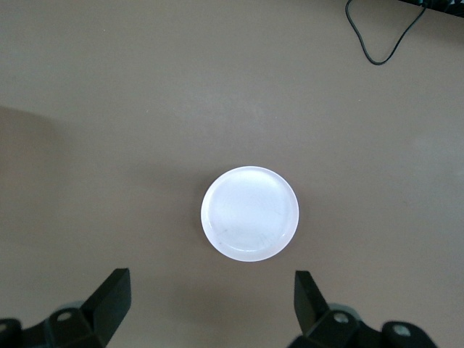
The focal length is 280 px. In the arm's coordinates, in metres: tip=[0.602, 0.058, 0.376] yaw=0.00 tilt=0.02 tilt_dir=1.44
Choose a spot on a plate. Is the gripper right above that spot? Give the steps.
Plate: at (250, 213)
Going straight down, the gripper lands at: (225, 188)
Offset right in the picture ≈ 0.046 m
Offset up in the picture ≈ -0.050 m
Picture right, in the arm's axes = (cos(yaw), sin(yaw)) = (cos(0.00), sin(0.00)) = (1.000, 0.000)
Picture up, in the arm's axes = (-sin(yaw), cos(yaw)) = (0.000, 1.000)
Move = offset right × picture right + offset up × picture up = 0.046 × (1.000, 0.000) + (-0.050) × (0.000, 1.000) = (0.046, -0.050) m
New position = tip + move = (0.602, 0.058) + (0.046, -0.050) = (0.648, 0.008) m
Distance to move = √(0.046² + (-0.050)²) = 0.068 m
Lined up (within 0.02 m)? 0.068 ≥ 0.02, so no
